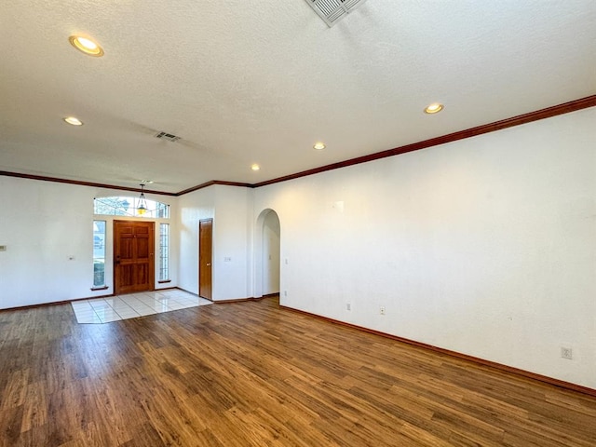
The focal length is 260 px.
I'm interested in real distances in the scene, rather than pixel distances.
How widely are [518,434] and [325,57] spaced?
3342mm

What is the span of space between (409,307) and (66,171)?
7.13 m

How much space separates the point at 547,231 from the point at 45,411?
17.4 ft

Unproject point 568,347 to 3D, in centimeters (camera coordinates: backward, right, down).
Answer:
(-264, 279, 128)

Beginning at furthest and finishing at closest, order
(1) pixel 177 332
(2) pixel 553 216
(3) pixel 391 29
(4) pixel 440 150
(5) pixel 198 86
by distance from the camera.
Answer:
(1) pixel 177 332 > (4) pixel 440 150 > (2) pixel 553 216 > (5) pixel 198 86 > (3) pixel 391 29

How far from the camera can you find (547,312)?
109 inches

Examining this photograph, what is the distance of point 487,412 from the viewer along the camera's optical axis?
2.30 meters

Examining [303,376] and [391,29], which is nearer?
[391,29]

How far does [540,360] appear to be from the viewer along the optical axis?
9.09 ft

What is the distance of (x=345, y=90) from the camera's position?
241 centimetres

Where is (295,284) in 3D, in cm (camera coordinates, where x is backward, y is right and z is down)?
(-555, -5, 132)

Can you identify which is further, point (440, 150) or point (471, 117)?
point (440, 150)

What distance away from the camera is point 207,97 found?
2.51 m

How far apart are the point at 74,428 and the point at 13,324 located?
4.12 m

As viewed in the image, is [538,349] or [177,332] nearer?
[538,349]

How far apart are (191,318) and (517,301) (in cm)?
514

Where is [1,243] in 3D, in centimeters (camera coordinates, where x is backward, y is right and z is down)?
(-543, -629, 42)

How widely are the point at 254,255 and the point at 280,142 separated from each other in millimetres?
3577

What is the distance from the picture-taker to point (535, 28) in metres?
1.71

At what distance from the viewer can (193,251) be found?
23.3 feet

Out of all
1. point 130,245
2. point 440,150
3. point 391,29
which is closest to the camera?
point 391,29

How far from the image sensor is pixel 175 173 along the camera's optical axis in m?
5.51

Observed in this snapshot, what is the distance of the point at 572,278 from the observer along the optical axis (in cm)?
265
